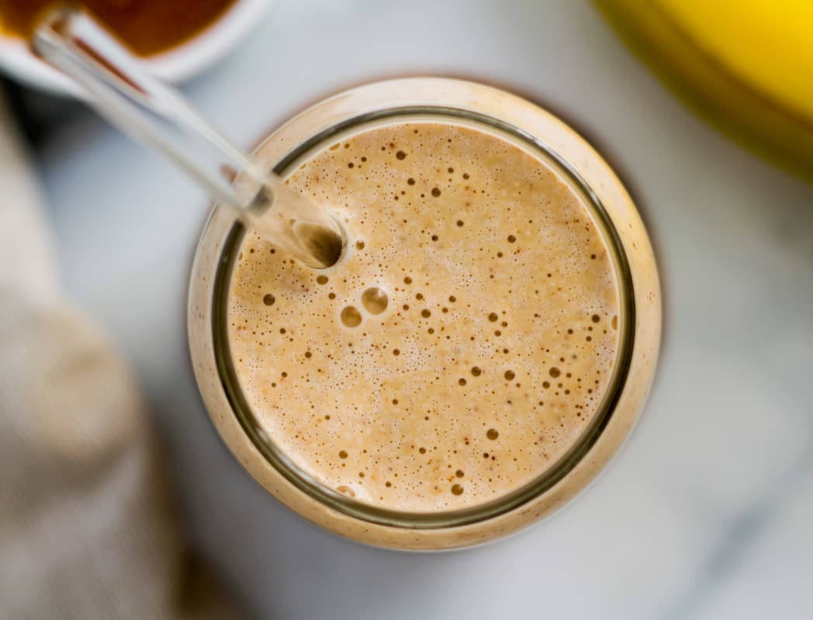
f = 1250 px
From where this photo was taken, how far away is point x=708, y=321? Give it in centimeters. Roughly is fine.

24

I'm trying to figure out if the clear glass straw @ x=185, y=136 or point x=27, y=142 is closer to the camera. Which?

clear glass straw @ x=185, y=136

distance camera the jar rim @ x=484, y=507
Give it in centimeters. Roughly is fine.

22

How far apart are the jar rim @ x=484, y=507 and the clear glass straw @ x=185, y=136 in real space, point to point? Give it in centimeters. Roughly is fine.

8

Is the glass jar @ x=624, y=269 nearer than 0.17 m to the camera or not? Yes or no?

no

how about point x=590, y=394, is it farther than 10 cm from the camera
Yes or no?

yes

